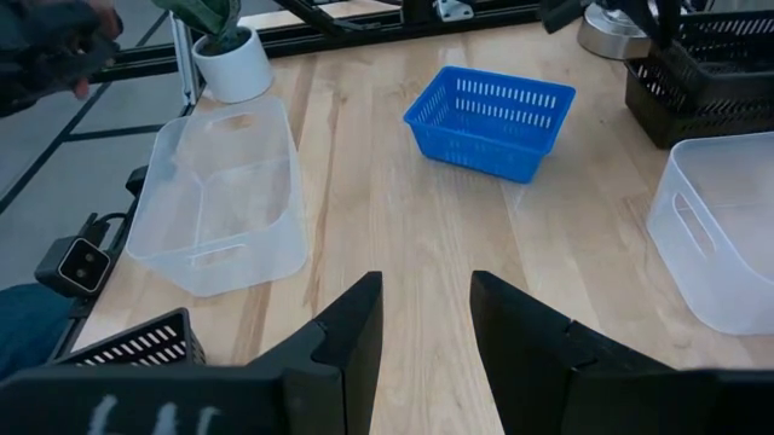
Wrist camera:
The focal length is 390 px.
For a straight-on approach to the blue basket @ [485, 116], what lateral and vertical repositioning does the gripper need first, in centimetres? Don't use digits.
Answer:
right eleven centimetres; up one centimetre
How much reach is still needed along the approach axis to get level with the blue basket, in centimetres? Don't use digits.
Answer:
thirty-nine centimetres
